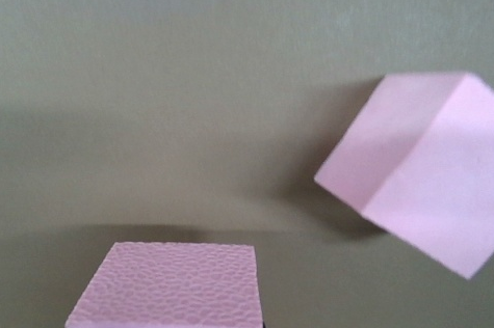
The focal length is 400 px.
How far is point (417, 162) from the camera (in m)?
0.152
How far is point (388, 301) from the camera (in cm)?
23.5
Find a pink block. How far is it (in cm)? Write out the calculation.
Position in the image: (430, 163)
Edges: (394, 232), (493, 91)
Size in the image = sqrt((493 - 394)^2 + (232 - 91)^2) = 172 px
Actual size: about 6.3 cm
Distance = focal length * actual size / size in the image = 400 * 6.3 / 172 = 14.7 cm
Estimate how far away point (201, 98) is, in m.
0.197
